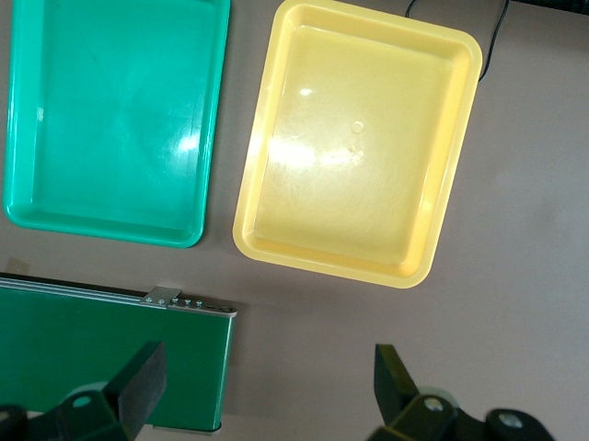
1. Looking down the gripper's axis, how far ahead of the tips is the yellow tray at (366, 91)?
32.8cm
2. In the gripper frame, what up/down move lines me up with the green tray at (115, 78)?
Up: 21.0cm
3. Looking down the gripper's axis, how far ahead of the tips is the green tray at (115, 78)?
32.1cm
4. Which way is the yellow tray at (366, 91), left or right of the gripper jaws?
Right
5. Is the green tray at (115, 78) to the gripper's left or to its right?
Left
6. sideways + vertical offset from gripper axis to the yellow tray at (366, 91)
Right: 10.6cm and up: 19.6cm
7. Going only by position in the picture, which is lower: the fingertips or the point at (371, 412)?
The point at (371, 412)
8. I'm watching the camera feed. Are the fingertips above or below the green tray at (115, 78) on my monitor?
Below
